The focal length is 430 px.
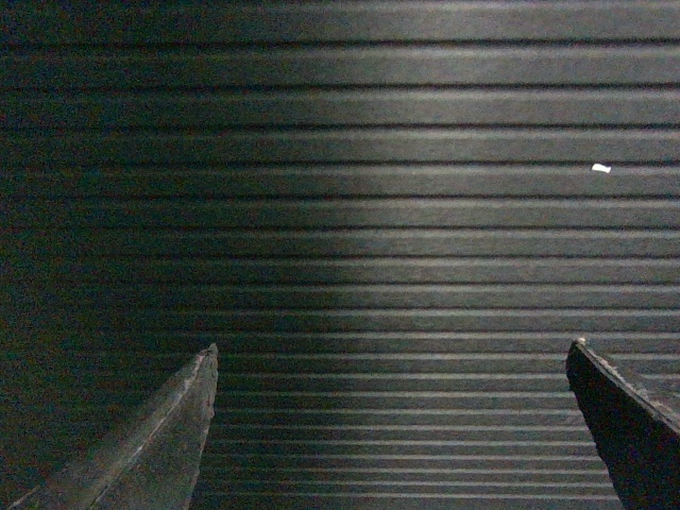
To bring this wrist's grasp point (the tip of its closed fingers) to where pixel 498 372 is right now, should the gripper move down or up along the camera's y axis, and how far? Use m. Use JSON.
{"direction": "down", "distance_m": 0.070}

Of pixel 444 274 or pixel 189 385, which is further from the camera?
pixel 444 274

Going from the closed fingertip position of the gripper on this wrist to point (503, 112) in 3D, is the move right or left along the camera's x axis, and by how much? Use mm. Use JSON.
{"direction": "right", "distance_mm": 82}

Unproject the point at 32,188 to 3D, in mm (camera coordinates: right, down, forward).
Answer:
(-208, -49, 281)

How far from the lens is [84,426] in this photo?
0.390 metres

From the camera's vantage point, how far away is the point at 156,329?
1.110 ft

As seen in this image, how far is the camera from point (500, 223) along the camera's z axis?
11.30 inches

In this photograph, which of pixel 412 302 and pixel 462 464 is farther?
pixel 462 464

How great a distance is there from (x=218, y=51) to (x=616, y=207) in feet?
0.870

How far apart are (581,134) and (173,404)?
0.268 m

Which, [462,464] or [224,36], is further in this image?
[462,464]

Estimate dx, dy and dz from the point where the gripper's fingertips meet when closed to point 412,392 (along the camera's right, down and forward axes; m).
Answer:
(0.048, 0.091, 0.274)

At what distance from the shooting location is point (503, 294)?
0.319m

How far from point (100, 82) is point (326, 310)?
20.7 cm

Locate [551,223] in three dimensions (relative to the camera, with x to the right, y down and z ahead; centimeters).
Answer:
(13.8, -2.7, 28.7)

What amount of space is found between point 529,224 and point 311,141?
0.155 meters

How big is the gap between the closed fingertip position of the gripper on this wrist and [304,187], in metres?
0.193

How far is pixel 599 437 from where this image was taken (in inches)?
3.36

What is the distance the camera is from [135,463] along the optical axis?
0.222 ft

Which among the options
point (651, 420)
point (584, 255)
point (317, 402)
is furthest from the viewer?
point (317, 402)

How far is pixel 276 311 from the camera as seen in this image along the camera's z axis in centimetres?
32.9

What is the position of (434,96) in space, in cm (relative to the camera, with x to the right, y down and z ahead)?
(5.0, -9.7, 24.7)

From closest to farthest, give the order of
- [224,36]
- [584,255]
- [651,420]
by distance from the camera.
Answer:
[651,420] < [224,36] < [584,255]

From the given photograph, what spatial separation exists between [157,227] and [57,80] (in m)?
0.101

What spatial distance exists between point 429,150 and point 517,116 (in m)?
0.054

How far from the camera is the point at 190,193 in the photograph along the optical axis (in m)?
0.280

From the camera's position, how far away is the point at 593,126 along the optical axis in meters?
0.253
